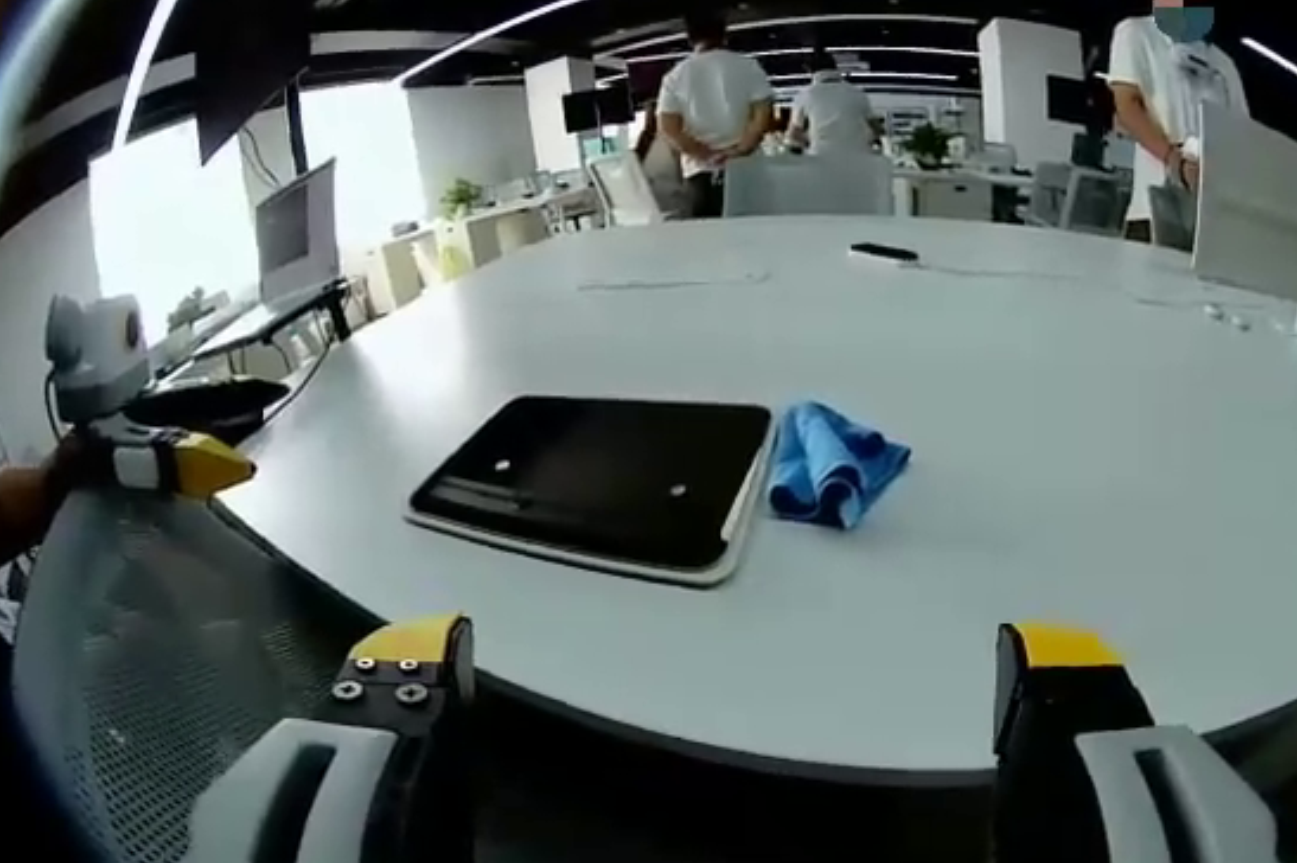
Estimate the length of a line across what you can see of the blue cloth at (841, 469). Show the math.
Real span: about 7.4 cm
Edges: (774, 456), (895, 480)
Apparent span = sqrt((895 - 774)^2 + (480 - 456)^2) = 123 px
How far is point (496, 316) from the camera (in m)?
0.689
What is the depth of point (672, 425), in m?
0.354
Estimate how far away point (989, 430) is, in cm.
30.6
